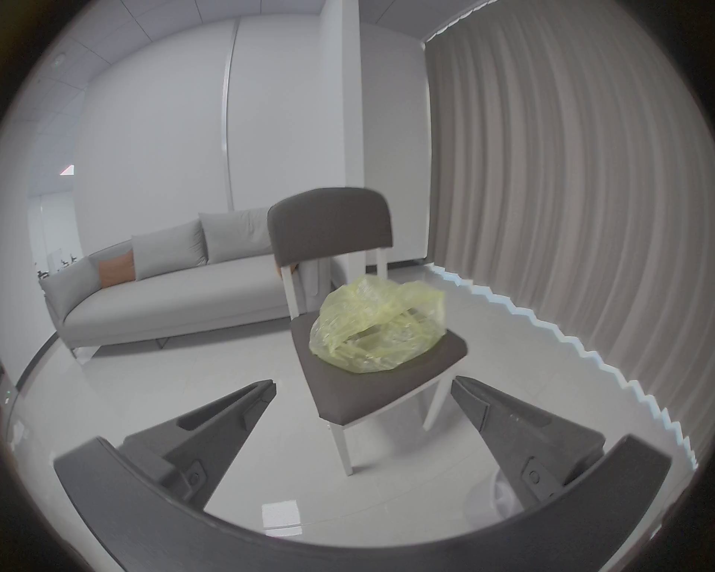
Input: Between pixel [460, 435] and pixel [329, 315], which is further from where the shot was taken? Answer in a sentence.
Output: That's pixel [460, 435].
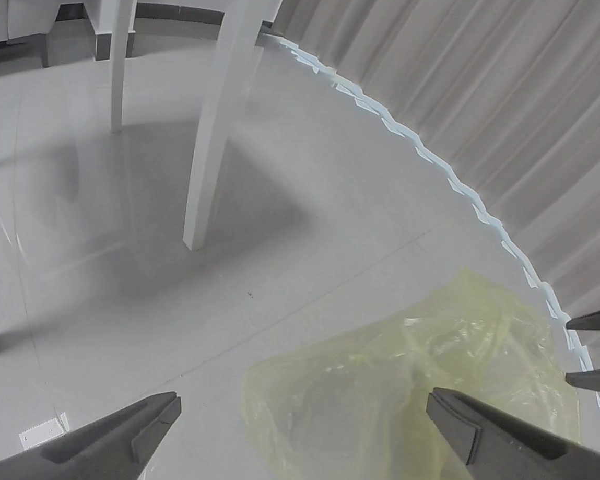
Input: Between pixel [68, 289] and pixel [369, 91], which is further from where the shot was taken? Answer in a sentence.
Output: That's pixel [369, 91].
